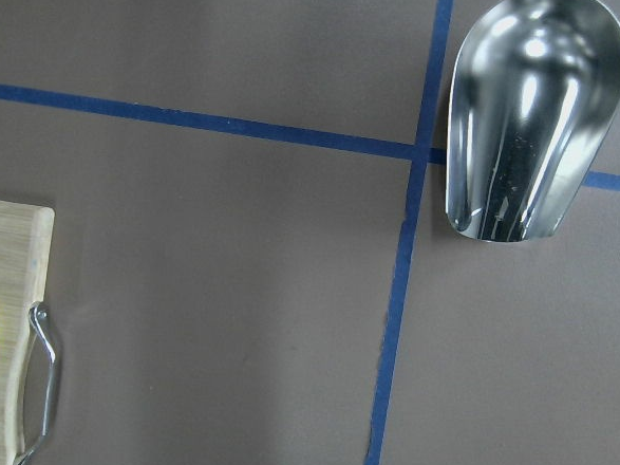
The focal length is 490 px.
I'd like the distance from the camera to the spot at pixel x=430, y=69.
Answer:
It's 32 cm away.
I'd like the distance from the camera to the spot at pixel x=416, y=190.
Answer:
It's 32 cm away.
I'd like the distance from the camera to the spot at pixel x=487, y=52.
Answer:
It's 29 cm away.
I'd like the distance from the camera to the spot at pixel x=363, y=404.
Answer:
It's 33 cm away.
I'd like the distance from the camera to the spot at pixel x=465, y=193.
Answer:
It's 31 cm away.
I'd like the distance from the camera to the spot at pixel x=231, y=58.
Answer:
It's 32 cm away.
